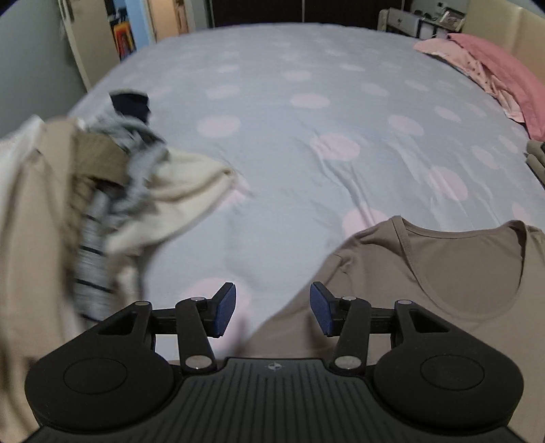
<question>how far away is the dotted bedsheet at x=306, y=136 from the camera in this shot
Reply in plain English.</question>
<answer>Around 0.362 m.</answer>
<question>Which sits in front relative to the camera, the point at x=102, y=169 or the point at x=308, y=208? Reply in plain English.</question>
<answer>The point at x=102, y=169 is in front.</answer>
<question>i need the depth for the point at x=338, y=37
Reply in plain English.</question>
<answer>It's 0.793 m away.</answer>
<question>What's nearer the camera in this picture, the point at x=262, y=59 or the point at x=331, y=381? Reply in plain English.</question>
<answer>It's the point at x=331, y=381.</answer>
